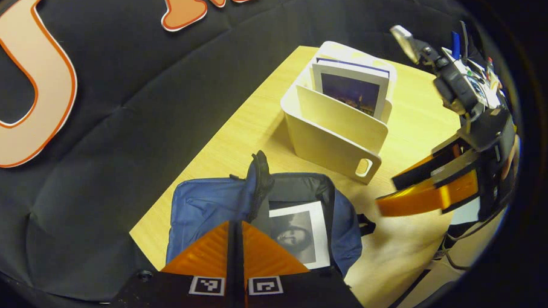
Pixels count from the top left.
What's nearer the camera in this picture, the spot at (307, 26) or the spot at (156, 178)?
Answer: the spot at (156, 178)
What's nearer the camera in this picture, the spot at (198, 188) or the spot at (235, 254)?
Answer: the spot at (235, 254)
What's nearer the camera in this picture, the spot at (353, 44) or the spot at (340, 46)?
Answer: the spot at (340, 46)
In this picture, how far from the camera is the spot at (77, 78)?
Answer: roughly 14.8 centimeters
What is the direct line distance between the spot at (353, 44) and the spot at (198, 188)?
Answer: roughly 133.8 centimeters
